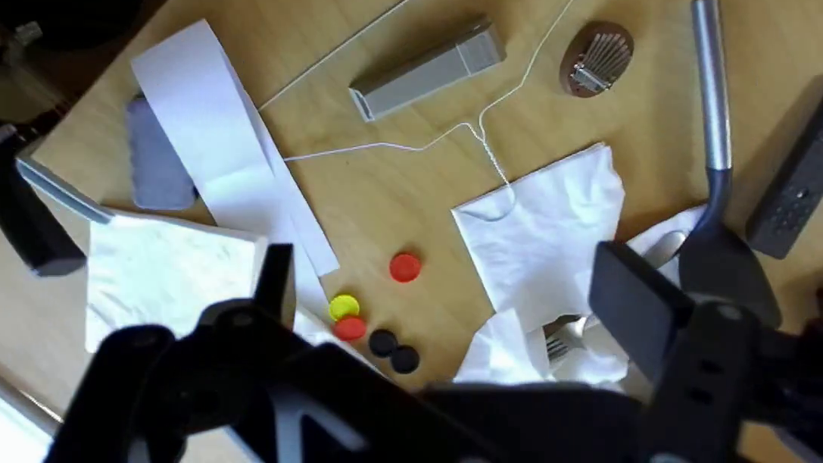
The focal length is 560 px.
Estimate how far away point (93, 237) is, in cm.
54.4
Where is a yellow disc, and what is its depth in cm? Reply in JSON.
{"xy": [343, 306], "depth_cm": 57.9}
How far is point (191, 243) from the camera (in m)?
0.540
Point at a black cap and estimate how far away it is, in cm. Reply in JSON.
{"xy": [403, 355], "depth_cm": 59.4}
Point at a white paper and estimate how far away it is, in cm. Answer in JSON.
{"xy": [202, 105], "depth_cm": 49.6}
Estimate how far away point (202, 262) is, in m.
0.544
